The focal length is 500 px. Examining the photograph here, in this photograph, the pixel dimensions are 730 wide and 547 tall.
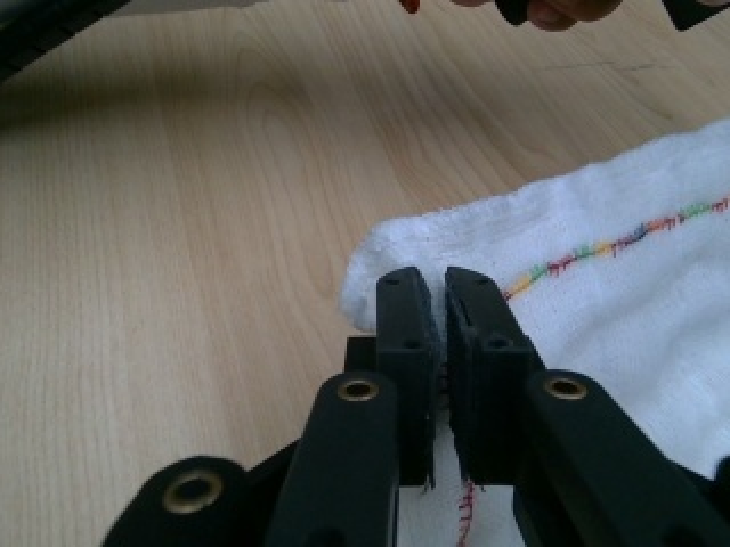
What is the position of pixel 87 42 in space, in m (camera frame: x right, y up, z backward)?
(-0.135, 0.113, -0.248)

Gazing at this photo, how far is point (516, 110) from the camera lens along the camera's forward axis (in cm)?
26.4

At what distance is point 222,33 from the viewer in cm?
26.7

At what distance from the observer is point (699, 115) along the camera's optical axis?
287 millimetres

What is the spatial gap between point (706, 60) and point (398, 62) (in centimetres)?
22.4

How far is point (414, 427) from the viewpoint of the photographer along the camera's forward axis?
0.08 m

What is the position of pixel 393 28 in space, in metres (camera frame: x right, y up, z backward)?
(0.017, 0.146, -0.293)

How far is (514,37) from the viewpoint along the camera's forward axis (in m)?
0.31

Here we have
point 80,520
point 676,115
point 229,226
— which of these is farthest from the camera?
point 676,115

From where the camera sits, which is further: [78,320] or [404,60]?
[404,60]

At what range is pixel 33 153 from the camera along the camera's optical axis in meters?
0.20

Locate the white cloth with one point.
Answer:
[694, 308]

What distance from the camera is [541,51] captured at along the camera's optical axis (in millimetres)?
302

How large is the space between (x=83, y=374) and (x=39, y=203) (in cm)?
7.5

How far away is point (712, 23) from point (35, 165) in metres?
0.45

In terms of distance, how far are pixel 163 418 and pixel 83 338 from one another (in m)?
0.04

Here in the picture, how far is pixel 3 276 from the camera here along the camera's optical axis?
0.17 meters

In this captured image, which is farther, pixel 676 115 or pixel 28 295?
pixel 676 115
